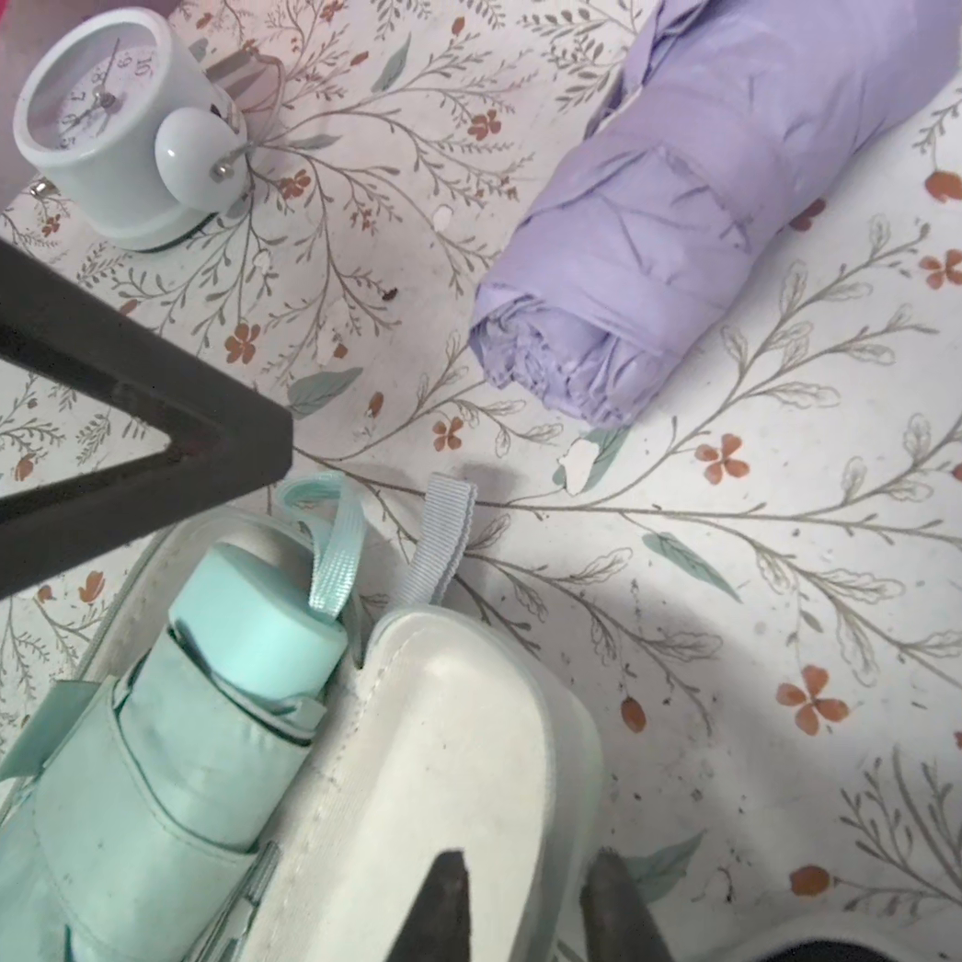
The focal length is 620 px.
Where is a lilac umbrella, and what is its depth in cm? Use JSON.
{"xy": [758, 89], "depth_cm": 15.2}
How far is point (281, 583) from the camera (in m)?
0.17
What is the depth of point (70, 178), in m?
0.26
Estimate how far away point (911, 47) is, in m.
0.16
